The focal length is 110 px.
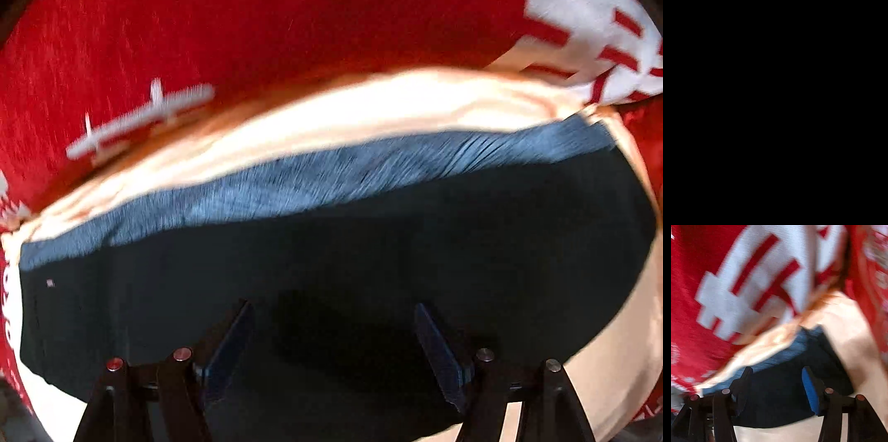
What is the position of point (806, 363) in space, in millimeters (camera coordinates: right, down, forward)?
(46, 51, 186)

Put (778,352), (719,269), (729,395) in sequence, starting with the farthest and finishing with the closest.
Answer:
(778,352) > (719,269) > (729,395)

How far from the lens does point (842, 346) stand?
0.161 metres

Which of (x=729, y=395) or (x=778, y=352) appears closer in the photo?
(x=729, y=395)

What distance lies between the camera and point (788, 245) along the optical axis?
0.093 meters

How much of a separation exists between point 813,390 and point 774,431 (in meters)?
0.199

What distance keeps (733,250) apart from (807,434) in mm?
289

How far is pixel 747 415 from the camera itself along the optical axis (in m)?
0.222

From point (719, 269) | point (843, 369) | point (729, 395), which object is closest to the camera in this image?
point (729, 395)

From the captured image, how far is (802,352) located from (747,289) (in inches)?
5.28

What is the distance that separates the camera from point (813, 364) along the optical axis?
179 mm

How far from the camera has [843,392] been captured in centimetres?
13.7

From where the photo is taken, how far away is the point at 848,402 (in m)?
0.065

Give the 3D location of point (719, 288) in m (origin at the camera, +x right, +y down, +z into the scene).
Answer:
(-0.071, -0.055, 0.118)

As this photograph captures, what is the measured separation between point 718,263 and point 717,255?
0.036ft

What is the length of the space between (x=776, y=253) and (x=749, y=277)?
4.1cm

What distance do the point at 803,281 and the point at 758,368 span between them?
7.64 inches

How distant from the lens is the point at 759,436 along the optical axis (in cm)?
19.9

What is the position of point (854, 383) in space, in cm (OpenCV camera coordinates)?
(11.4, 7.3, 13.5)

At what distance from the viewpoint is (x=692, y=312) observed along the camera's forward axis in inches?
5.44

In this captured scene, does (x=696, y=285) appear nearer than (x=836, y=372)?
Yes

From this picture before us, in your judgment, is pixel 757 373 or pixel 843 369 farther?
pixel 757 373

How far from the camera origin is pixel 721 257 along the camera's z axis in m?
0.092
